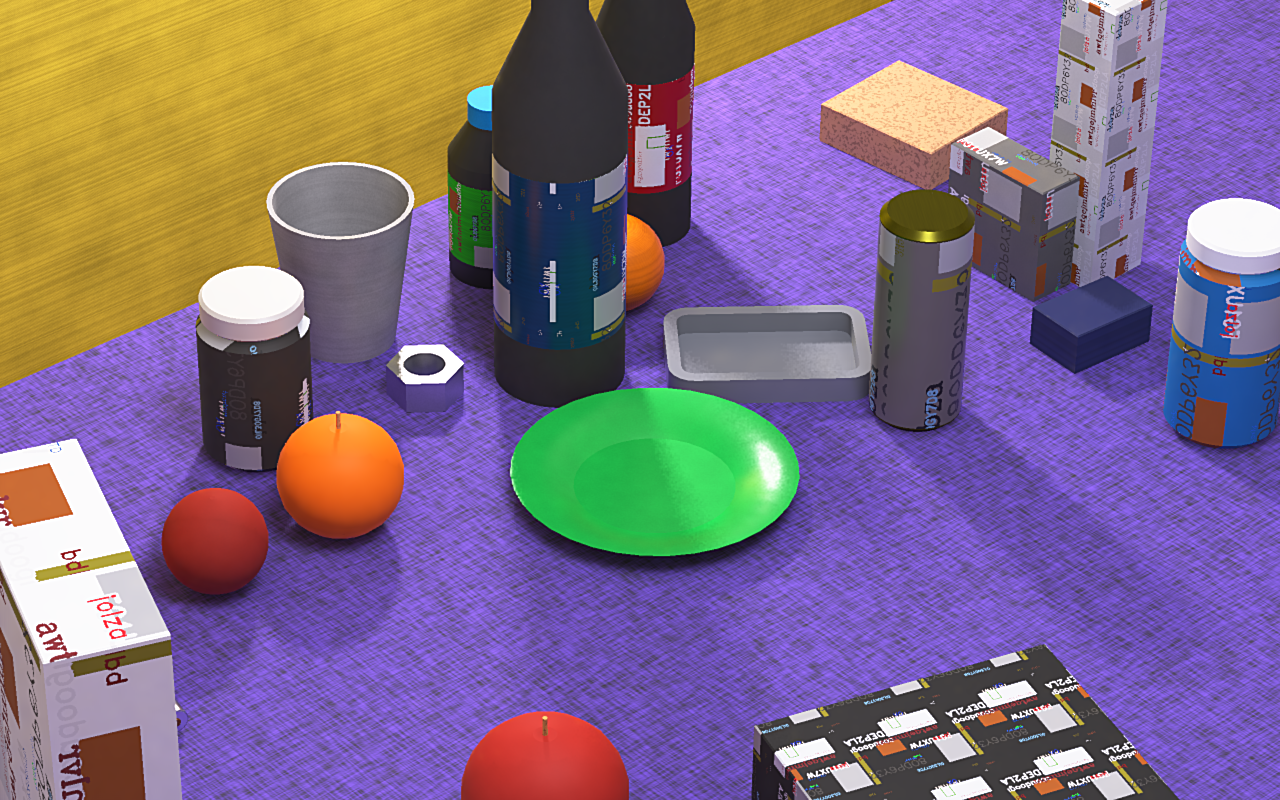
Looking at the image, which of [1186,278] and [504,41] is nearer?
[1186,278]

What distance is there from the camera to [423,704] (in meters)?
1.980

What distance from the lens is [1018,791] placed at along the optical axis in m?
1.834

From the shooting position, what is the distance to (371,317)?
2220 mm

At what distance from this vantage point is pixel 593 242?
2146 mm

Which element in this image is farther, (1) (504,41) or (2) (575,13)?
(1) (504,41)

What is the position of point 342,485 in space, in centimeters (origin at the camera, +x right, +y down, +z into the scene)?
(-15.9, 4.6, 205.6)

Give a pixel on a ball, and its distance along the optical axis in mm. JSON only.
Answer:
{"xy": [215, 541], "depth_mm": 2018}

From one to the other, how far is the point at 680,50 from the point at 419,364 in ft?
0.810

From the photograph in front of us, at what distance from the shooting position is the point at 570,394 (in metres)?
2.199

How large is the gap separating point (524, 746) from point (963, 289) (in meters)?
0.446

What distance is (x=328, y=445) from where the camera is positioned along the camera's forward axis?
81.18 inches

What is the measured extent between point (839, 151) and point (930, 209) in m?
0.318

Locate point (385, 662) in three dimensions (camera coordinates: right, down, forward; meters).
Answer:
(-0.133, 0.137, 2.008)

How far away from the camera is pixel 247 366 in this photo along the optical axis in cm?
209.9

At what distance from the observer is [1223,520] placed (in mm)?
2121

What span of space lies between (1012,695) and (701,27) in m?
1.127

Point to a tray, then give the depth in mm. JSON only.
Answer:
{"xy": [768, 353], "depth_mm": 2246}

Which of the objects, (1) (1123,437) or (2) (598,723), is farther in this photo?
(1) (1123,437)
